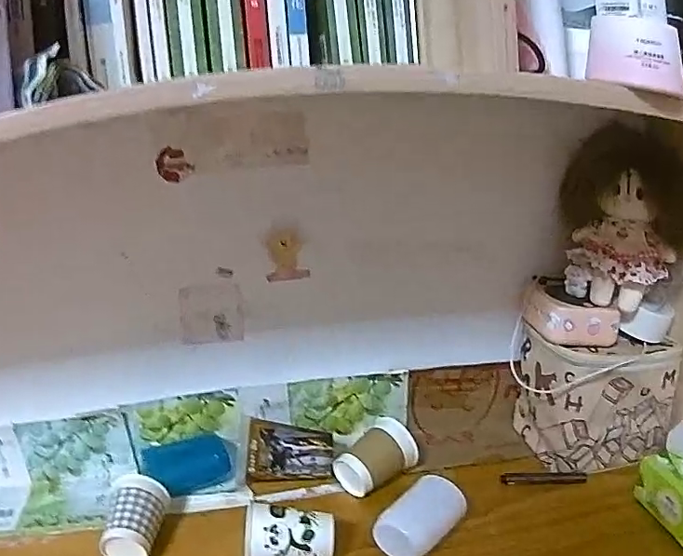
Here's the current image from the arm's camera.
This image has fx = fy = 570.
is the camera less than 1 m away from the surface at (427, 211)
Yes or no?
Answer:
yes
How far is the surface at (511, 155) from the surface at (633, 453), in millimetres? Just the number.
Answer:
409
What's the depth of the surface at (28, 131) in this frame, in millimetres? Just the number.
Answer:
297
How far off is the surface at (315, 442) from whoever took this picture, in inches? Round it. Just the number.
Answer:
26
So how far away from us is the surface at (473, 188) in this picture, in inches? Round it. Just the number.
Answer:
27
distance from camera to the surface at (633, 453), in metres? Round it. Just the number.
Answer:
0.67
